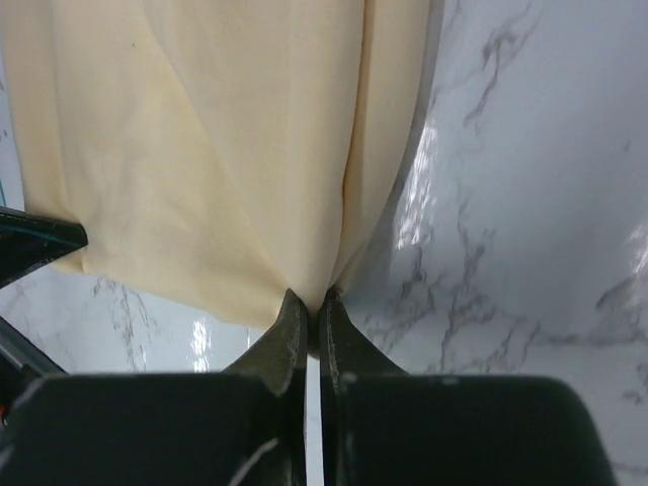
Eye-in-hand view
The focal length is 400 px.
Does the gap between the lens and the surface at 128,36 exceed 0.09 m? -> Yep.
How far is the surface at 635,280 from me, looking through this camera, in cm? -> 9.9 cm.
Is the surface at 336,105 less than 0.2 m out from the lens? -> Yep.
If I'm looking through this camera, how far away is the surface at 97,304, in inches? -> 10.4 in.
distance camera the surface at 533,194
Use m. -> 0.108 m.
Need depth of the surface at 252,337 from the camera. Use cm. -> 18.4 cm.
